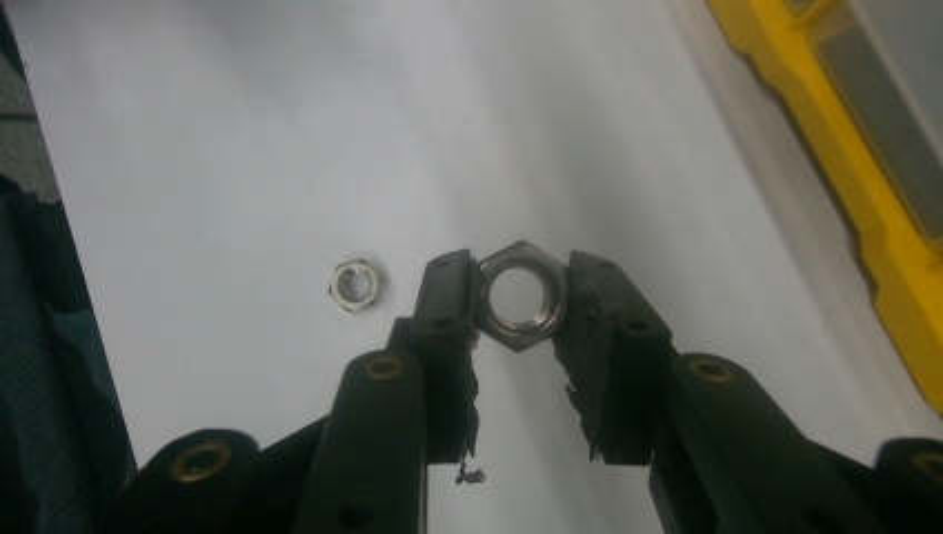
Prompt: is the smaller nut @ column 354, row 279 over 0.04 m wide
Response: No

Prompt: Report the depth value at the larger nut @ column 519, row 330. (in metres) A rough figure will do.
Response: Close to 0.09 m.

